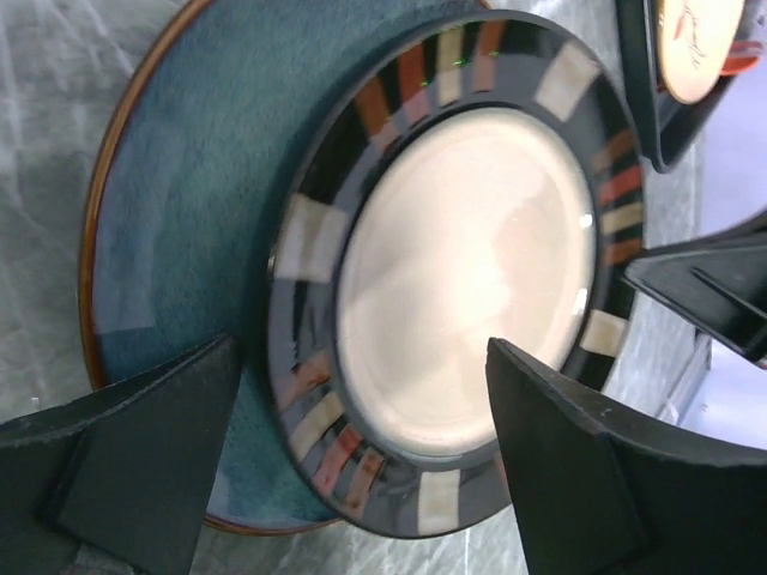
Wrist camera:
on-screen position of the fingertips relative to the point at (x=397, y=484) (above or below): above
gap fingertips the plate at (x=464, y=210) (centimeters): 8.6
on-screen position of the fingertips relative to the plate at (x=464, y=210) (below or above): below
